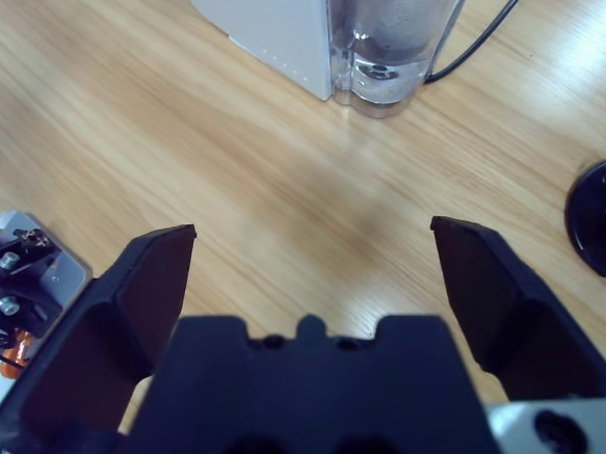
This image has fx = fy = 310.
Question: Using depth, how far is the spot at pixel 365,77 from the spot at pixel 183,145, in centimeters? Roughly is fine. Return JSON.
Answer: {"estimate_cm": 19}

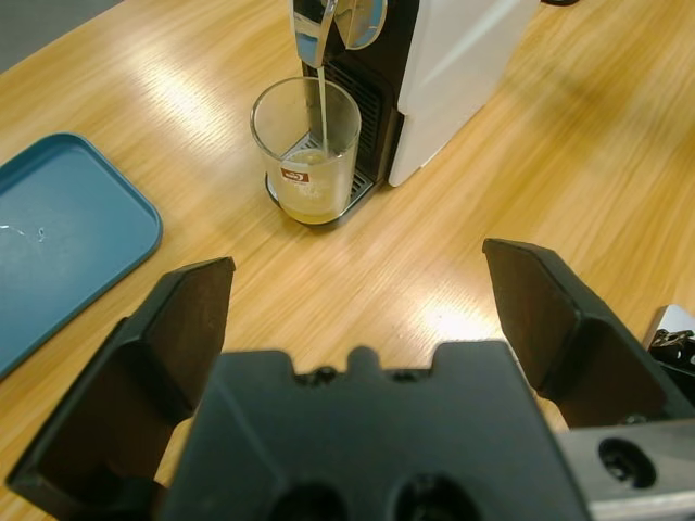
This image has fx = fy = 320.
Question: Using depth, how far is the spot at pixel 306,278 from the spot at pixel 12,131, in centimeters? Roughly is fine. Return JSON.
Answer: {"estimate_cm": 34}

